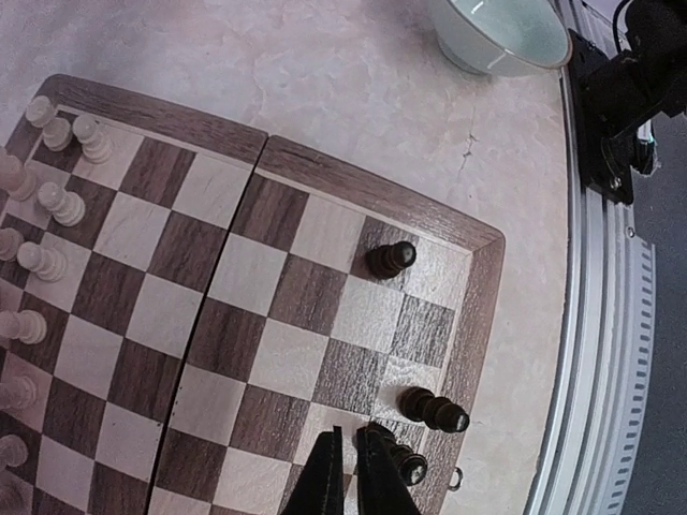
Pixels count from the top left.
Pixel (x=266, y=347) appears at a camera distance of 16.1 cm.
Straight-line distance, pixel (x=196, y=225) to pixel (x=597, y=149): 31.7 cm.
The camera depth at pixel (x=503, y=368) is 21.8 cm.
Going straight from pixel (x=347, y=322) to pixel (x=266, y=347) covers 3.8 cm.
Along the camera's viewing axis, pixel (x=597, y=149) is 27.1 cm out.
